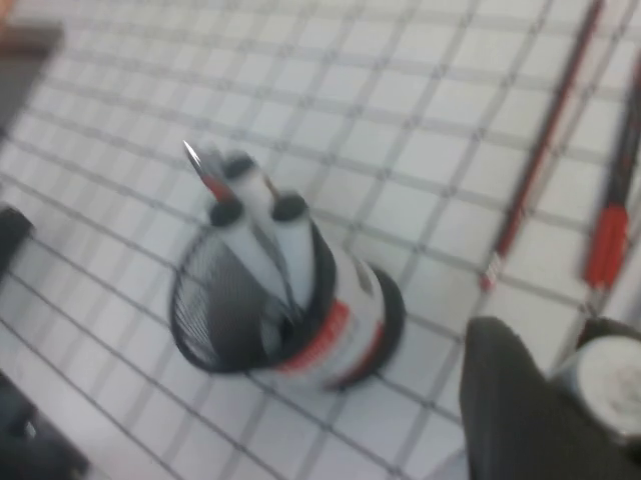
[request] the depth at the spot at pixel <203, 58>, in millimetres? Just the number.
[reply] 573
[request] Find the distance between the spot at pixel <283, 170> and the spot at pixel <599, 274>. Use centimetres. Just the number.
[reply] 23.7
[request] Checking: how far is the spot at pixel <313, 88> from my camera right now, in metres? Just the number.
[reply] 0.472
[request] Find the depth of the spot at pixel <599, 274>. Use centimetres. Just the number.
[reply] 29.7
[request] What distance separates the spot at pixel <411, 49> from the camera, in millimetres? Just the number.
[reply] 432
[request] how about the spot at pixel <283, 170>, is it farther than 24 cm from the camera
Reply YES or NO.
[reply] YES.
